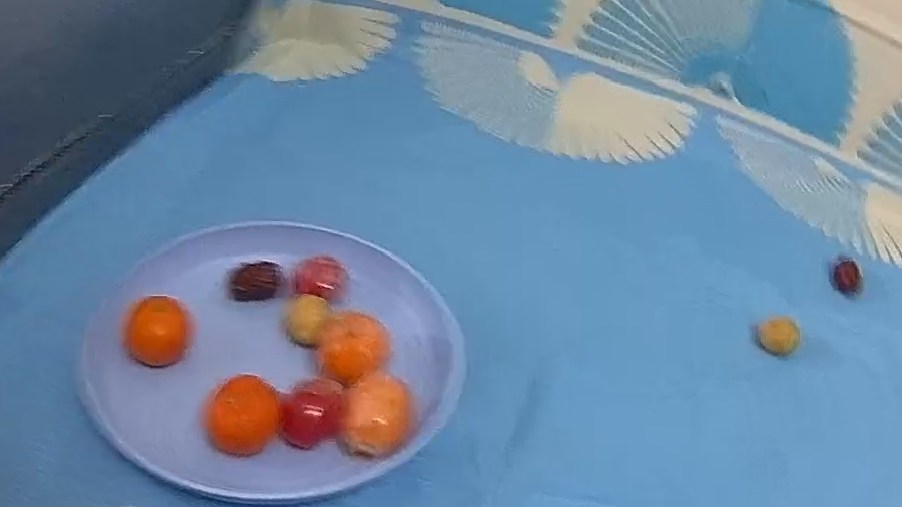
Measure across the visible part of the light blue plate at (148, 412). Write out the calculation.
Actual size: about 20.2 cm
Edge pixels: (80, 363), (464, 363)
Apparent size = 464 - 80 = 384 px
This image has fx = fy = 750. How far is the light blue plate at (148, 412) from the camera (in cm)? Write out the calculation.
Depth = focal length * actual size / apparent size = 750 * 20.2 / 384 = 39.5 cm
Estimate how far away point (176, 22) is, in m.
0.572
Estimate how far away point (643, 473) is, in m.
0.377
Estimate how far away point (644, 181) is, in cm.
58.9
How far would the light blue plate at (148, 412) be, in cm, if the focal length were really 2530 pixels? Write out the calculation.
Depth = focal length * actual size / apparent size = 2530 * 20.2 / 384 = 133.1 cm
